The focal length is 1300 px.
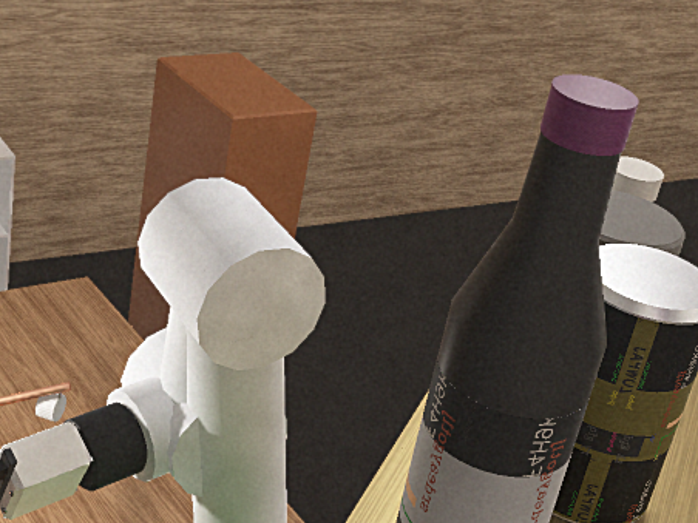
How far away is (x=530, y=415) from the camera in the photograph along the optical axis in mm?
472

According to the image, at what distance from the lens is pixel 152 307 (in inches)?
92.81

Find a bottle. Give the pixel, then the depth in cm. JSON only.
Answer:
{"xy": [511, 384], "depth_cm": 46.7}

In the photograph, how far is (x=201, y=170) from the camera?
7.006 ft

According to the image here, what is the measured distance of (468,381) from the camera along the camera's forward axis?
1.560 feet

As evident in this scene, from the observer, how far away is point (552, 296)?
1.503 ft

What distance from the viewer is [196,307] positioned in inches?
36.05

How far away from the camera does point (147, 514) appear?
141.5cm

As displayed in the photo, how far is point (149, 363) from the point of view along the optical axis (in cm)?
108.8

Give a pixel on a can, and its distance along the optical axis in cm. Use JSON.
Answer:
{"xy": [637, 383], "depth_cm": 56.6}
